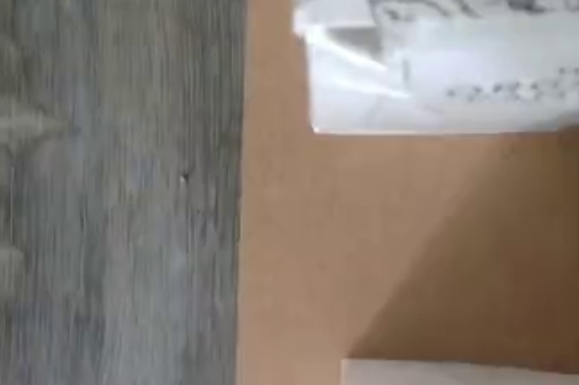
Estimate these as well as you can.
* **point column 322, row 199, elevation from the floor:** 7.2 cm
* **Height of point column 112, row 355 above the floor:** 0.0 cm
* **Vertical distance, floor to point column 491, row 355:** 7.5 cm
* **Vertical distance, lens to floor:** 36.6 cm
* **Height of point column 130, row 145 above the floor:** 0.0 cm
